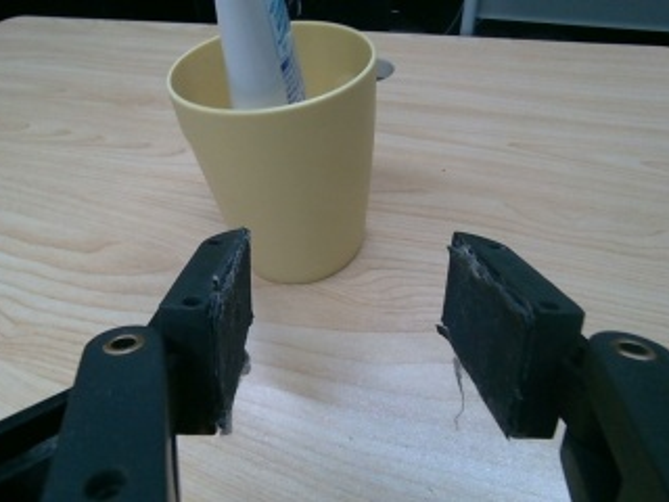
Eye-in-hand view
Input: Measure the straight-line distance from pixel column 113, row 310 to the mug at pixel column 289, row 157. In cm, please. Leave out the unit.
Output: 13.1
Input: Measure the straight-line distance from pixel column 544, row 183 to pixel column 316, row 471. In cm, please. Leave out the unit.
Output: 20.6
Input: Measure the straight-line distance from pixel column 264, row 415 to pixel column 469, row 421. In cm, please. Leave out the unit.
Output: 8.1
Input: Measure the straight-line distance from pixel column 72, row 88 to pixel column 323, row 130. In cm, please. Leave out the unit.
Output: 37.7
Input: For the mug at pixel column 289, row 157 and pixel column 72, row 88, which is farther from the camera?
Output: pixel column 72, row 88
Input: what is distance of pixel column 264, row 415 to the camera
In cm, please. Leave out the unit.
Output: 18.4
